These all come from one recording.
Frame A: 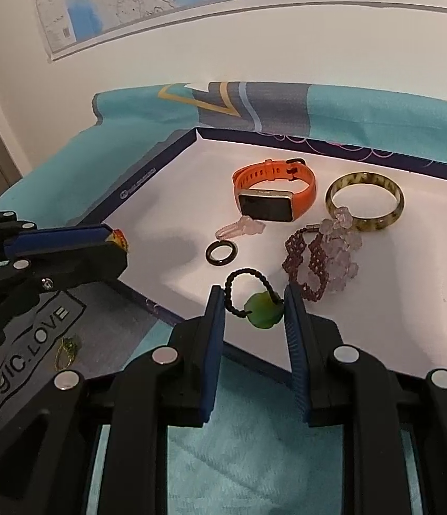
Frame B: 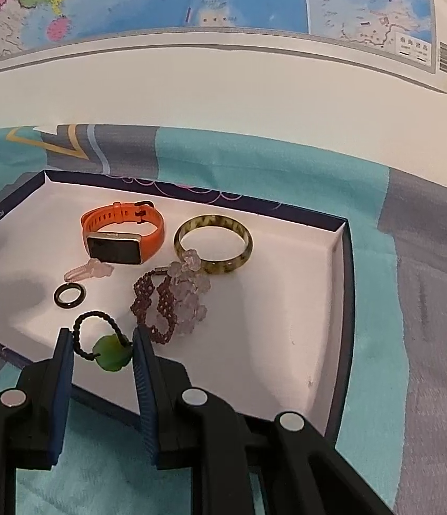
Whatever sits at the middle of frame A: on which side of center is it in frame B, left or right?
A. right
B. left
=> B
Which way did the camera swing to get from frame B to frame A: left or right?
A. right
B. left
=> B
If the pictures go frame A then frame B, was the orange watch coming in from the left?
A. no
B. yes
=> A
